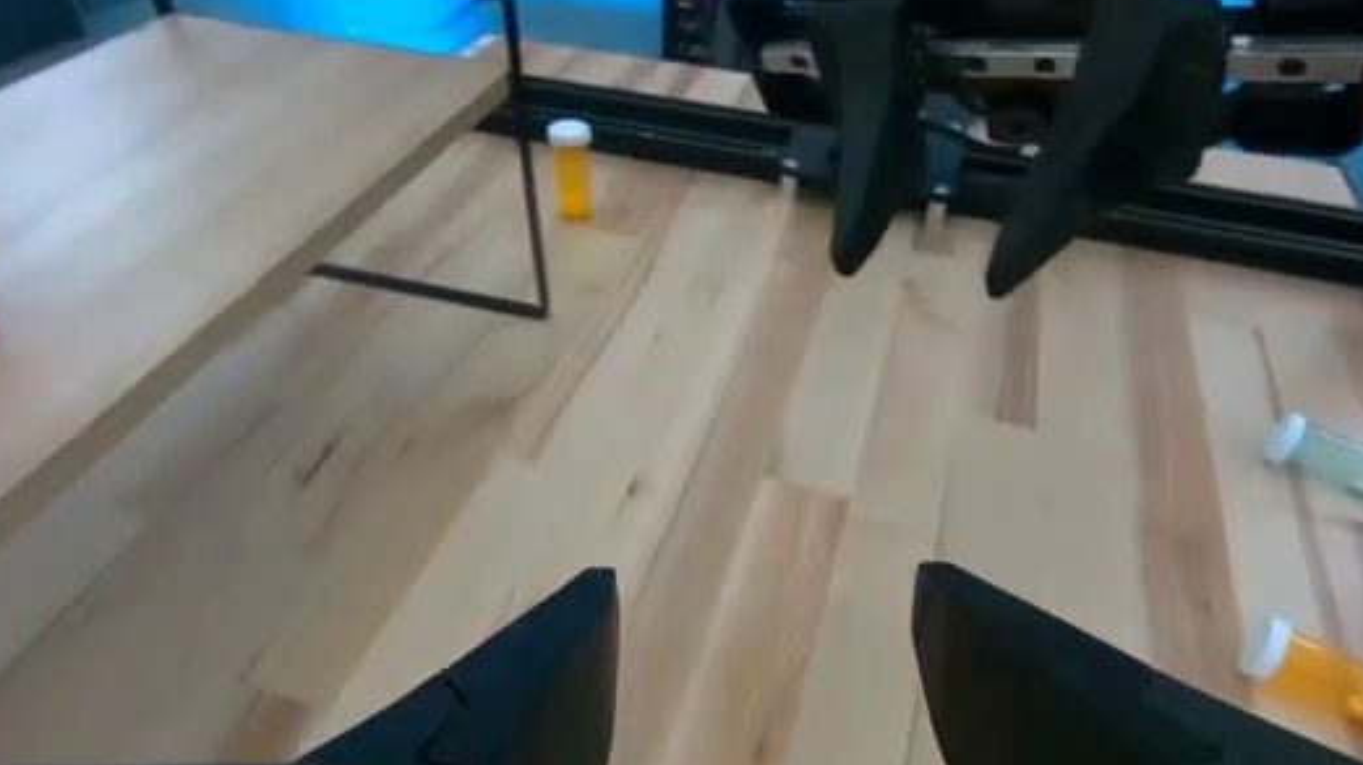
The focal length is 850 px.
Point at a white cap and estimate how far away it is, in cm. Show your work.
Position in the image: (1272, 630)
Opposite edges: (1255, 678), (1275, 616)
Size in the image = √((1275 − 1255)² + (678 − 616)²) = 65 px
Actual size ≈ 2.7 cm
Distance = focal length × actual size / size in the image = 850 × 2.7 / 65 = 35.3 cm
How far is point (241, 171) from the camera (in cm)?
32.7
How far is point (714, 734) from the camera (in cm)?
32.6
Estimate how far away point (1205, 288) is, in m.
0.555
